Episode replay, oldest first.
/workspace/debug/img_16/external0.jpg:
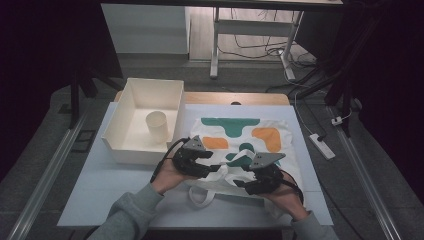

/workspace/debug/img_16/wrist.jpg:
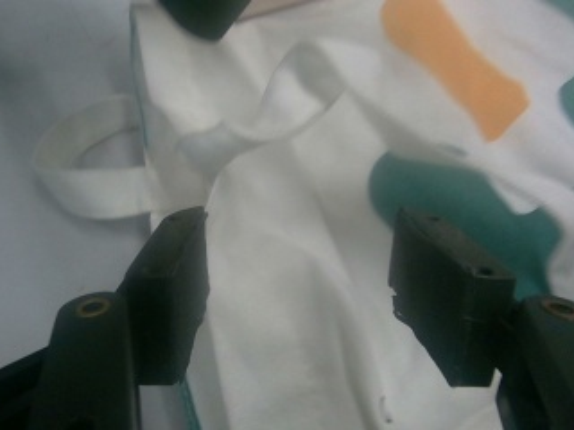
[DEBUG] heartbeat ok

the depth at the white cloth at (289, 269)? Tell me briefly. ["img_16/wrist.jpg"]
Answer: About 161 mm.
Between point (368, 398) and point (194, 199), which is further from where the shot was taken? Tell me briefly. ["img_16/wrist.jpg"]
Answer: I think point (194, 199).
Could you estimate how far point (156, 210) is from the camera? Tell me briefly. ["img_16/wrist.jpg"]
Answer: Approximately 171 mm.
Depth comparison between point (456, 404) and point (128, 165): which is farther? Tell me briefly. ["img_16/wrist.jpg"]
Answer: It's point (128, 165).
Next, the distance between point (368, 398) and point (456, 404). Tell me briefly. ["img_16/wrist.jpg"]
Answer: It comes to 30 mm.
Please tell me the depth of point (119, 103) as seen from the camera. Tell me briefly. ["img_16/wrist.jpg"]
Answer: That's 211 mm.
